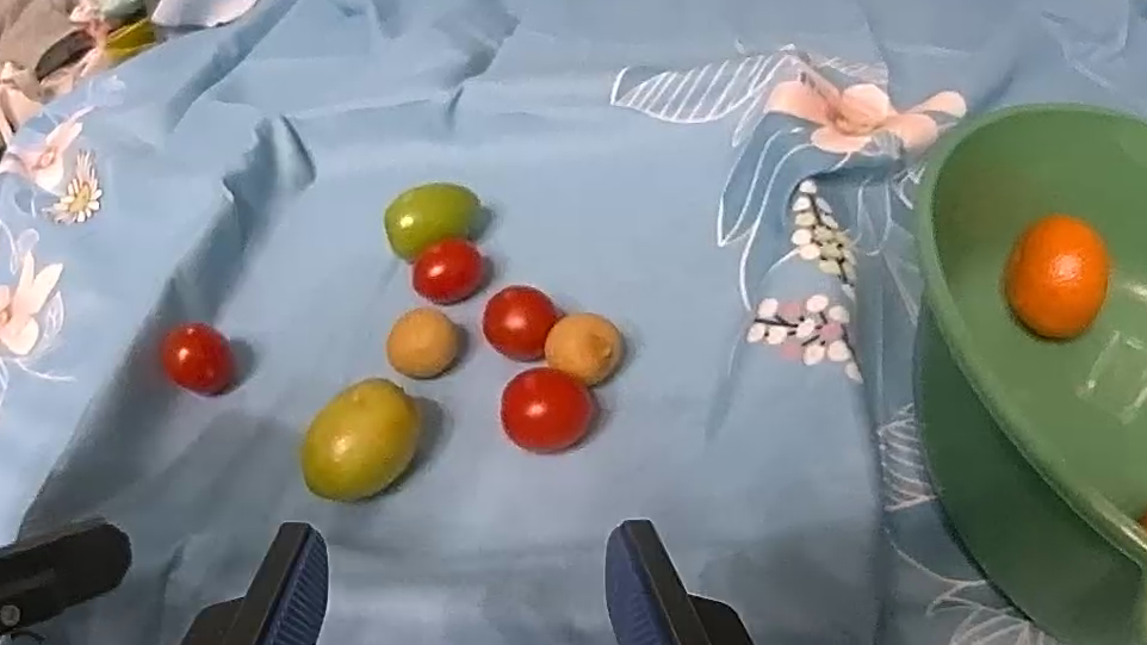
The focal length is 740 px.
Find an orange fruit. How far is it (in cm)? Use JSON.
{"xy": [1058, 266], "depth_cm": 20.0}
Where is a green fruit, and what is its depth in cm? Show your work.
Pixel: (355, 448)
Edges: (311, 491), (407, 395)
Span in the image = √((407 − 311)² + (491 − 395)²) = 136 px
True span ≈ 4.5 cm
Distance from the camera = focal length × true span / span in the image = 740 × 4.5 / 136 = 24.5 cm
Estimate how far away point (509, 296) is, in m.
0.27
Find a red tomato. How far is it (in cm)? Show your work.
Pixel: (547, 411)
Edges: (503, 393), (586, 430)
Span in the image = √((586 − 503)² + (430 − 393)²) = 91 px
True span ≈ 3.0 cm
Distance from the camera = focal length × true span / span in the image = 740 × 3.0 / 91 = 24.4 cm
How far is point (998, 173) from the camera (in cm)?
20.8
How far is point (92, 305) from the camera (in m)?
0.36
